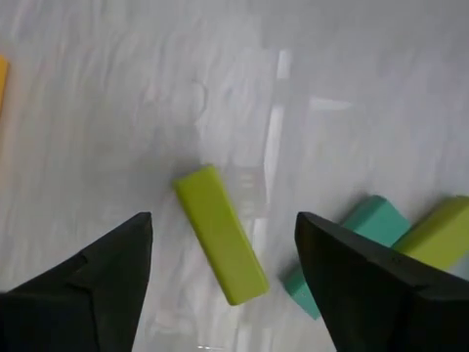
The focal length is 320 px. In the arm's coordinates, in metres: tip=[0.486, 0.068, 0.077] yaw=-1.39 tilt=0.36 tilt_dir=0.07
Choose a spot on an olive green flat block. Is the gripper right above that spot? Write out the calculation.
Olive green flat block: pixel (220, 233)
Going straight down, the gripper lands at: (204, 211)
Error right in the image ≈ 0.009 m
Error up in the image ≈ -0.012 m
Image right, in the arm's axes = (cos(yaw), sin(yaw)) = (cos(-1.39), sin(-1.39)) = (0.180, -0.984)
Image up, in the arm's axes = (-sin(yaw), cos(yaw)) = (0.984, 0.180)
Move = error right × image right + error up × image up = 0.009 × (0.180, -0.984) + (-0.012) × (0.984, 0.180) = (-0.010, -0.011) m
New position = tip + move = (0.486, 0.068) + (-0.010, -0.011) = (0.476, 0.057) m
Length of the move = √((-0.010)² + (-0.011)²) = 0.015 m
Lined up (within 0.02 m)? 0.015 < 0.02, so yes
